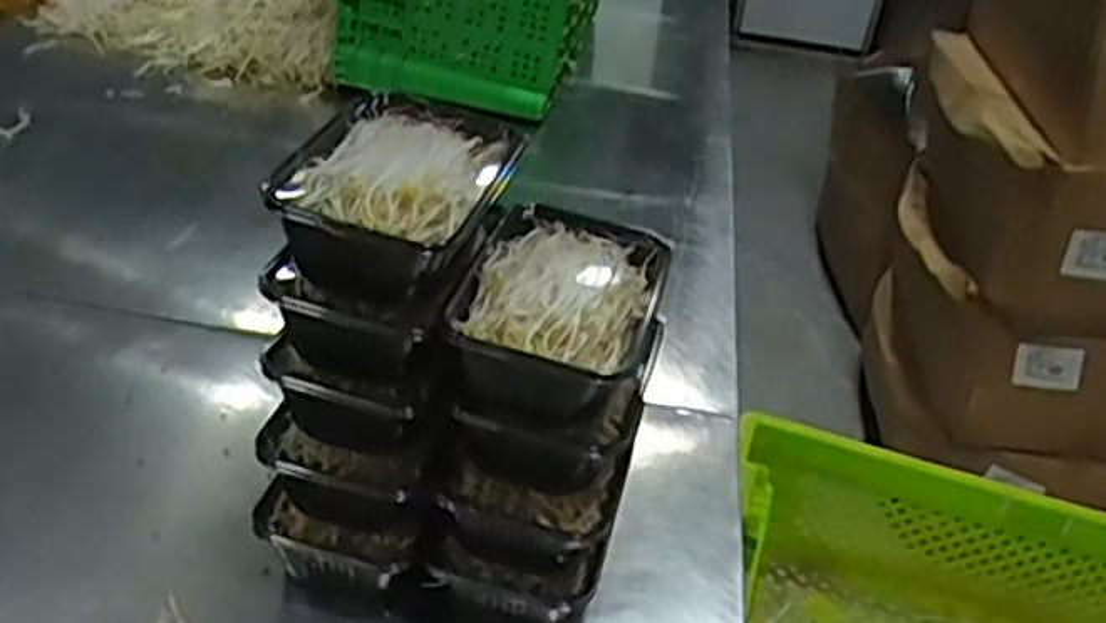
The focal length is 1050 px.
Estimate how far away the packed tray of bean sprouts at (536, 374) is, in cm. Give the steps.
Opposite edges: (573, 212), (520, 414)
Physical span ≈ 13.8 cm
Apparent span = √((573 - 520)² + (414 - 212)²) = 209 px
Depth = focal length · physical span / apparent span = 1050 · 13.8 / 209 = 69.3 cm
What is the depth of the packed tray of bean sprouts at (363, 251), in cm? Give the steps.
Opposite edges: (443, 105), (322, 292)
Physical span ≈ 14.5 cm
Apparent span = √((443 - 322)² + (292 - 105)²) = 223 px
Depth = focal length · physical span / apparent span = 1050 · 14.5 / 223 = 68.3 cm
